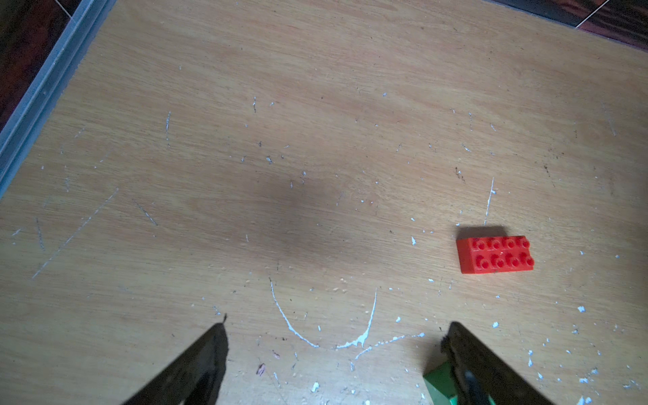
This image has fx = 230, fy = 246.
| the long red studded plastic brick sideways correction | Right: 150 mm |
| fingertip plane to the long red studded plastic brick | 114 mm |
